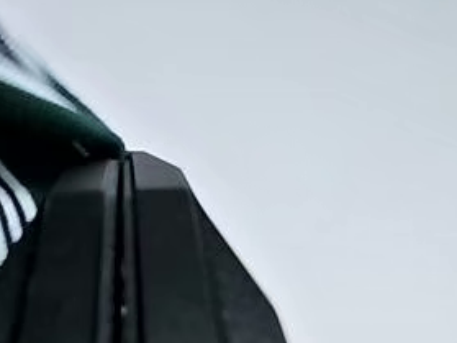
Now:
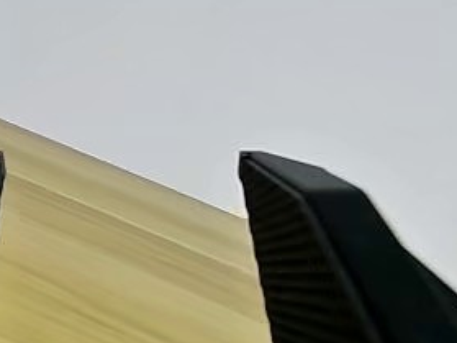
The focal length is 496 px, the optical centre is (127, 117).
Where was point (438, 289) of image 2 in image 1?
on the gripper
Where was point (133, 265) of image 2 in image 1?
out of view
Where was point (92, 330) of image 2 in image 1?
out of view
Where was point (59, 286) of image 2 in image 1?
out of view
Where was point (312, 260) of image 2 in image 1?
on the gripper
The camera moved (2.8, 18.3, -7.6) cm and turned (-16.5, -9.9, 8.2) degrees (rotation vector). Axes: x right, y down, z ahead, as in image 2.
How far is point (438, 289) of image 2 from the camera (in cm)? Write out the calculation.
Match in image 1: it moves with the camera, so can't triangulate
Depth by eye ≈ 5.9 cm
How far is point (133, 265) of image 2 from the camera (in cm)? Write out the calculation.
Match in image 1: out of view, so can't triangulate
Depth by eye ≈ 43.1 cm
